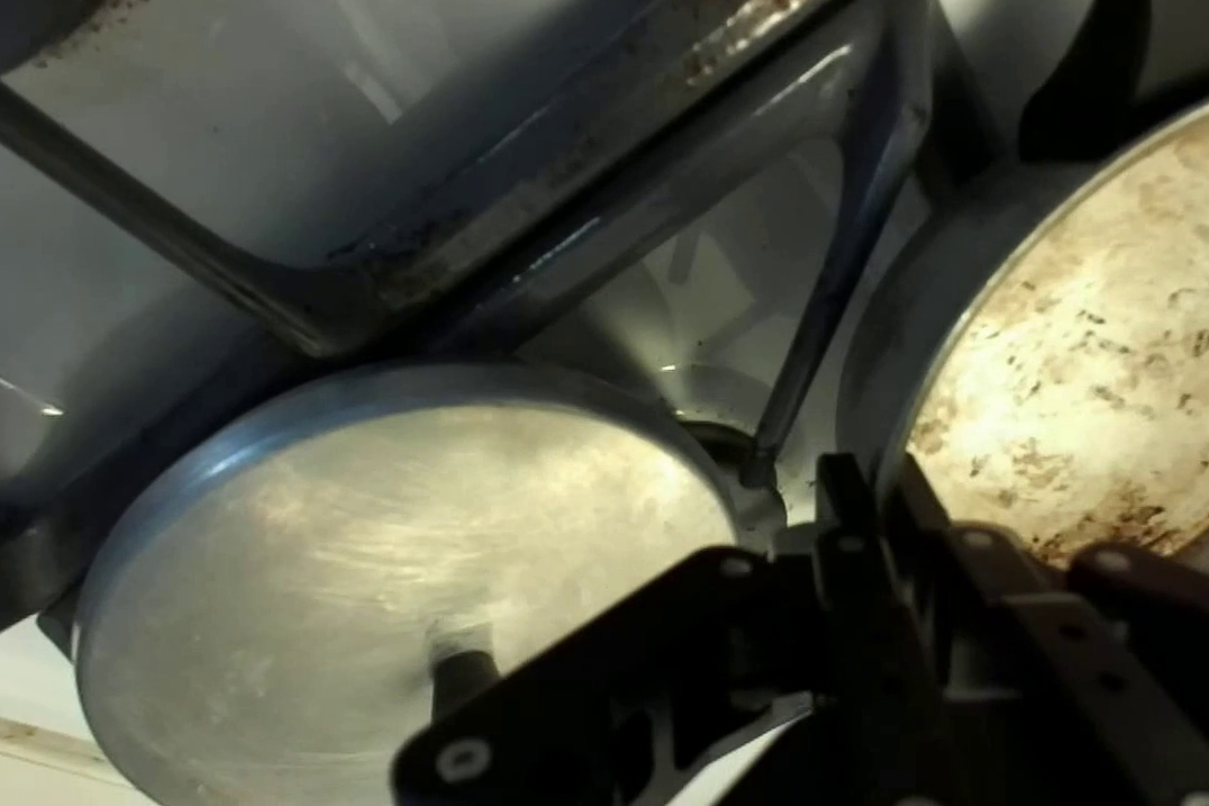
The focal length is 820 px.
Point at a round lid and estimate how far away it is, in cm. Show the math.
Pixel: (392, 548)
Endpoints: (114, 763), (604, 387)
Apparent size = √((604 - 114)² + (763 - 387)²) = 618 px
Actual size ≈ 13.7 cm
Distance = focal length × actual size / apparent size = 820 × 13.7 / 618 = 18.2 cm
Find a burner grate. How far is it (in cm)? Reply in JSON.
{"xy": [516, 199], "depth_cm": 16.6}
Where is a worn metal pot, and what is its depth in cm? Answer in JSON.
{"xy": [1167, 335], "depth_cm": 21.8}
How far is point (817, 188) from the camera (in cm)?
20.5
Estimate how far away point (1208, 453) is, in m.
0.235
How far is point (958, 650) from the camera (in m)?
0.124
